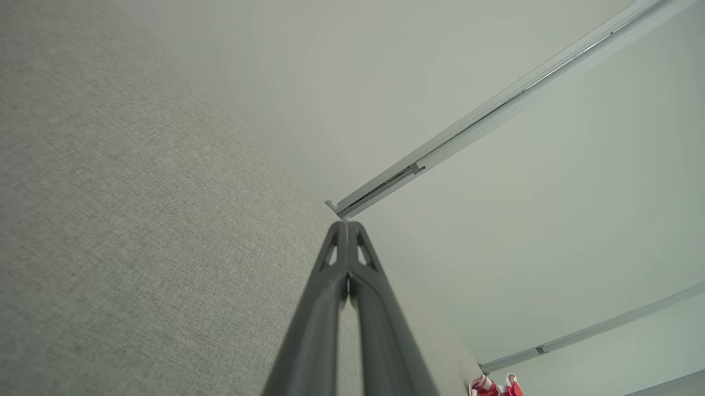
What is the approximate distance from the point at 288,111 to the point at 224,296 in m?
0.570

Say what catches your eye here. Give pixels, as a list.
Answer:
- small red scrap (493, 386)

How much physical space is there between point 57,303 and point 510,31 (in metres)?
0.775

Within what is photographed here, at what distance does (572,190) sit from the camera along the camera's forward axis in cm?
74.2

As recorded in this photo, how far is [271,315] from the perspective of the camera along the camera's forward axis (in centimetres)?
21.1

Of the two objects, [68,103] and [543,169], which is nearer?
[68,103]

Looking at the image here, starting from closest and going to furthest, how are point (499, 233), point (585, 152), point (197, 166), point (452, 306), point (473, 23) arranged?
1. point (197, 166)
2. point (473, 23)
3. point (585, 152)
4. point (499, 233)
5. point (452, 306)

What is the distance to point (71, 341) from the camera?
11.5 centimetres

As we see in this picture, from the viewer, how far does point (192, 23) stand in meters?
0.564

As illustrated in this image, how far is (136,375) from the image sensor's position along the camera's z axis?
127mm

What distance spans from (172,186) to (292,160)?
540 mm

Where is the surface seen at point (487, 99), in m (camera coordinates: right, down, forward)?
(0.320, -0.267, 0.632)

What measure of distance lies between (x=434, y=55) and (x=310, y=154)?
0.376m

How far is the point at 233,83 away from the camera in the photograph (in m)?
0.630

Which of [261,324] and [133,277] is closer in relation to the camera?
[133,277]

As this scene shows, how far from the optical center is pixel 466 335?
1093 mm

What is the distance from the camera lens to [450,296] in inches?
38.57

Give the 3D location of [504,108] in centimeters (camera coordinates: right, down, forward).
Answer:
(36.7, -25.1, 64.3)
